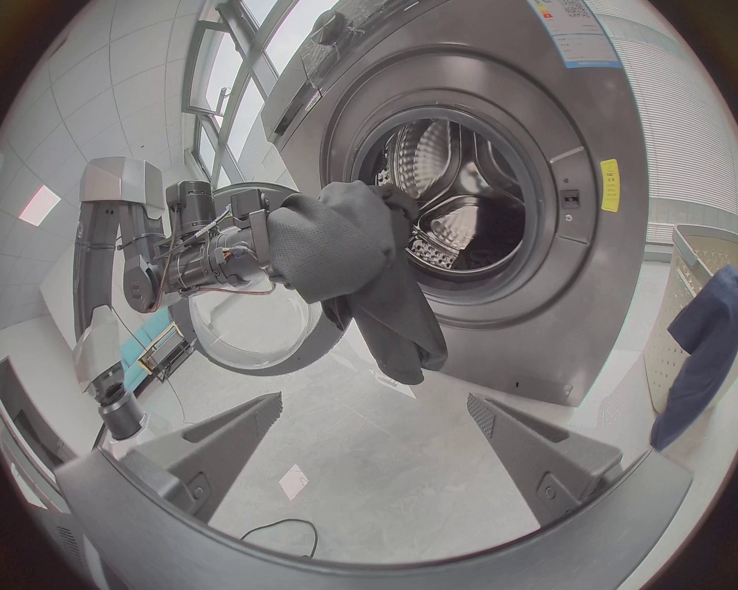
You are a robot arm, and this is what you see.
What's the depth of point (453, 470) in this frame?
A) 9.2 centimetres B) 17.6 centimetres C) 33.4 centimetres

C)

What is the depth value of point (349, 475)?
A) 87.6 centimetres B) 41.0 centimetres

B)

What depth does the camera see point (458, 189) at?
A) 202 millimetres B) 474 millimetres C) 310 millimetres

B)

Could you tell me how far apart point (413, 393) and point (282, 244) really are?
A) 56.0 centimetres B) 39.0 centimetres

A)

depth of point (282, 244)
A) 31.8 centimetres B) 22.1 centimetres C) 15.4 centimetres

C)

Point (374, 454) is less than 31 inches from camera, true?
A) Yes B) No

A)

